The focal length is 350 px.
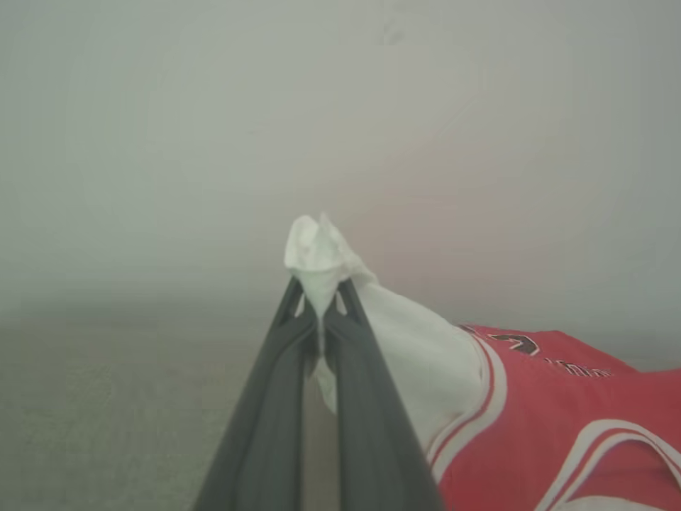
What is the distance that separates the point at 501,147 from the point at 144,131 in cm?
38.8

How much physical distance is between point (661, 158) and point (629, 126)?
67 mm

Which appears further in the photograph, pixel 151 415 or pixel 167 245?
pixel 167 245

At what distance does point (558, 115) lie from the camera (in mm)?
365

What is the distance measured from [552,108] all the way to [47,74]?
0.521 meters

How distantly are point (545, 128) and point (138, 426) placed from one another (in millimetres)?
466

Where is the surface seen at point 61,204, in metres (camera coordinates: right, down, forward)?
(-0.335, -0.061, 0.401)

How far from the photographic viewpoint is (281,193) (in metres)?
0.402

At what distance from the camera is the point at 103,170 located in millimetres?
380

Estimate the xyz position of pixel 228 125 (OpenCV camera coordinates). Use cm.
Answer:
(-11.9, -13.7, 35.9)

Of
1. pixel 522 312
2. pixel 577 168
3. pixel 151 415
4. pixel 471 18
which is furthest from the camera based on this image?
pixel 522 312

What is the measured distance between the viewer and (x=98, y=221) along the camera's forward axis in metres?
0.414

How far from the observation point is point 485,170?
1.295 ft

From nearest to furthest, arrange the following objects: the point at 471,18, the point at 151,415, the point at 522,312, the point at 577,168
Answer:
1. the point at 151,415
2. the point at 471,18
3. the point at 577,168
4. the point at 522,312

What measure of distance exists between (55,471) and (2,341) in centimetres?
15.4

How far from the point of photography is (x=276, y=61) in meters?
0.329

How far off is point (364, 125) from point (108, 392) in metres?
0.332

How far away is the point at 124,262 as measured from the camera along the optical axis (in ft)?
1.466

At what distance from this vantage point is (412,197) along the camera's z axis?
410 mm

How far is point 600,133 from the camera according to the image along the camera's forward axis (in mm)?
377

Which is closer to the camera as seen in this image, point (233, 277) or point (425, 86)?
point (425, 86)

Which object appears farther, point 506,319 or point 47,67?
point 506,319

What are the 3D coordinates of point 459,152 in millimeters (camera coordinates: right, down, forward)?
(131, -114, 383)
